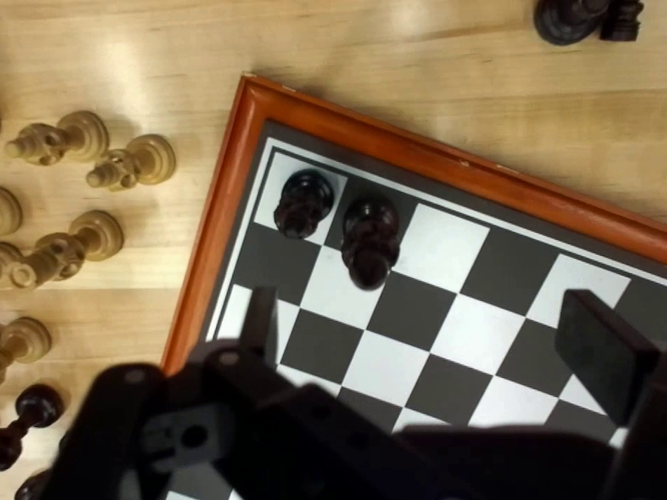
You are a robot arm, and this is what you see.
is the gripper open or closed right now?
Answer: It's open, with a wide gap between the two fingers.
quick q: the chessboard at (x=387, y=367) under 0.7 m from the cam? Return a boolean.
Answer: True
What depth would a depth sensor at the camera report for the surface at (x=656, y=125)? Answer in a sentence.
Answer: As far as I can tell, the surface at (x=656, y=125) is 0.268 m from the camera.
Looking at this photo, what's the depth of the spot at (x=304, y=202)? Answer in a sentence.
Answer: In this image, the depth of the spot at (x=304, y=202) is roughly 0.225 m.
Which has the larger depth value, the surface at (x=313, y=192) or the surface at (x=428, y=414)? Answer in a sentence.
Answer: As for the surface at (x=313, y=192) and the surface at (x=428, y=414), the farther away is the surface at (x=428, y=414).
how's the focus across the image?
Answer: The board and table are fairly sharp, but the gripper up close is blurry.
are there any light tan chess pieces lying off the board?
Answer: Yes, on the left side.
